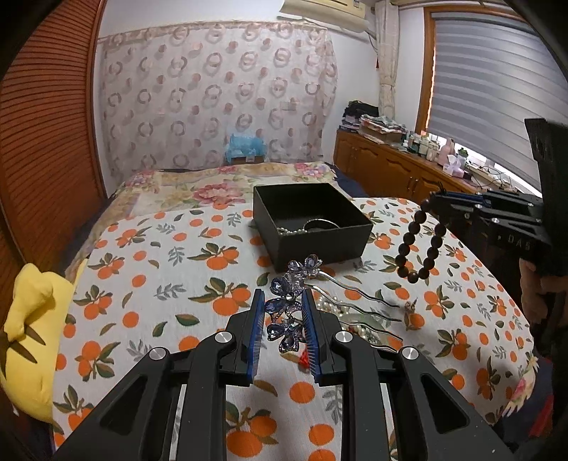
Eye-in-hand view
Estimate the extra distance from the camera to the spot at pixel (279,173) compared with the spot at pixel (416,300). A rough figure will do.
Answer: 1.1 m
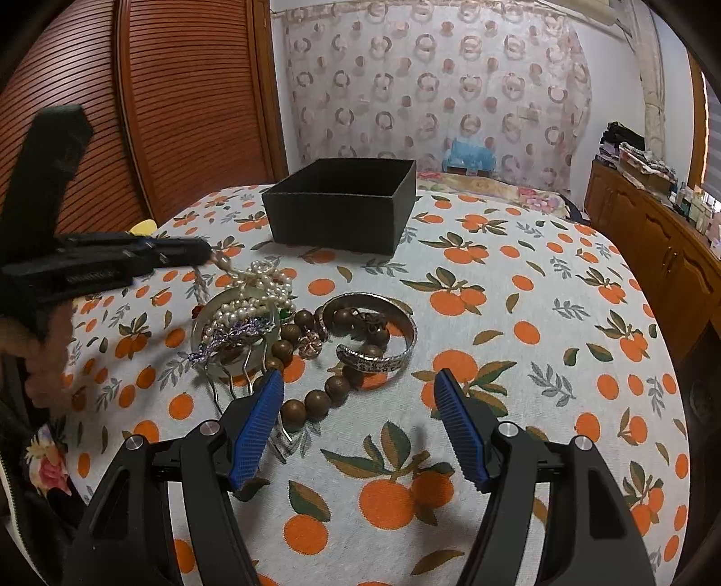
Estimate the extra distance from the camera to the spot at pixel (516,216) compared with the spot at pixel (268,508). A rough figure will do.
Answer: 0.2 m
